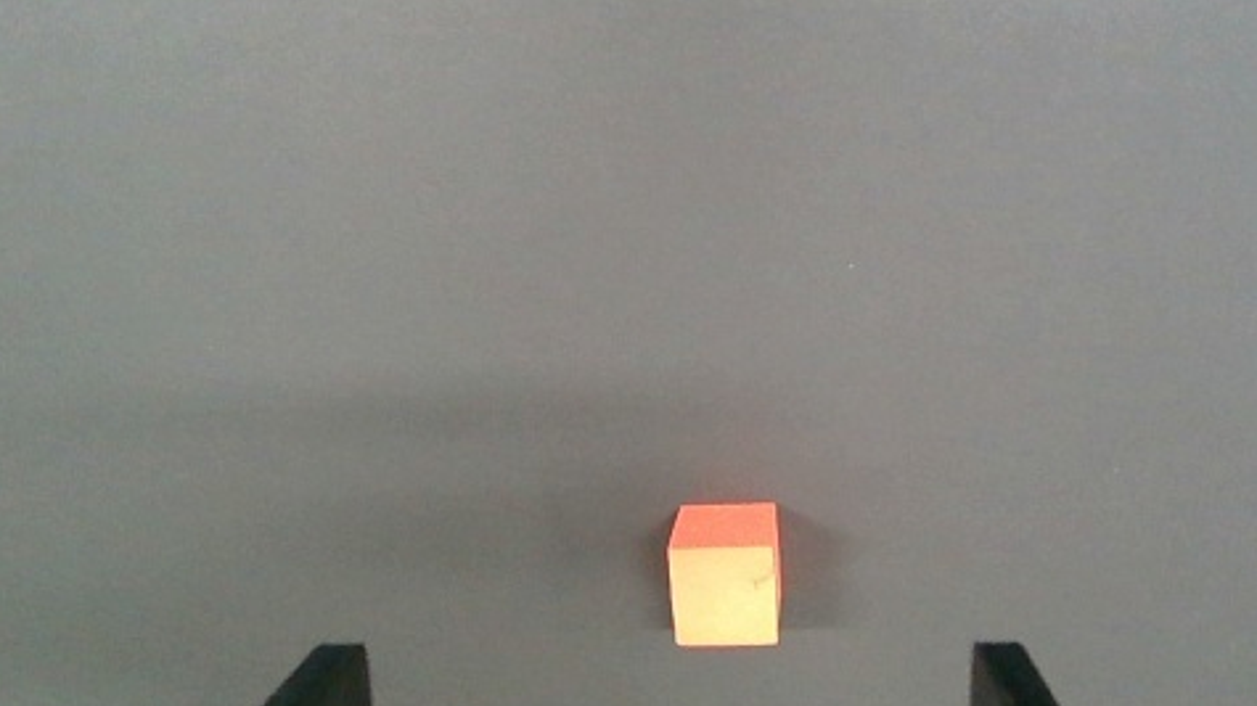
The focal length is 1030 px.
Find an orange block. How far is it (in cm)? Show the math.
Pixel: (726, 546)
Edge pixels: (723, 506), (723, 646)
Span in pixels = 646 - 506 = 140 px
Real span ≈ 8.2 cm
Depth = focal length * real span / span in pixels = 1030 * 8.2 / 140 = 60.3 cm
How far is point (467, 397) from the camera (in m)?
0.640
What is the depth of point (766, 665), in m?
0.666
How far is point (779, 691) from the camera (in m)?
0.669
